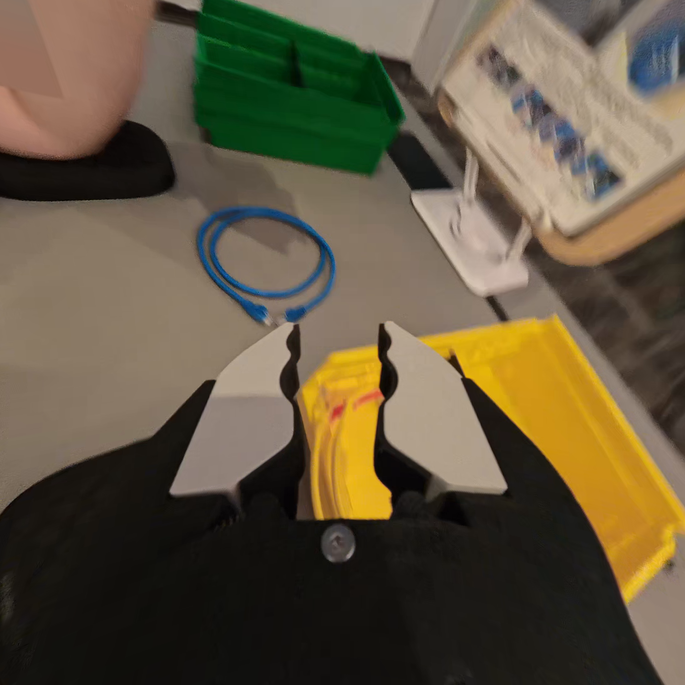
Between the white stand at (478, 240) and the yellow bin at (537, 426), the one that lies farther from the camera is the white stand.
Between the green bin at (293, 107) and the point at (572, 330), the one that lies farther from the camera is the point at (572, 330).
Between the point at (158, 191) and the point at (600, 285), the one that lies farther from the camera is the point at (600, 285).
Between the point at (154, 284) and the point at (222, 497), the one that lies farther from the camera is the point at (154, 284).
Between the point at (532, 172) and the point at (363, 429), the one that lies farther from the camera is the point at (532, 172).
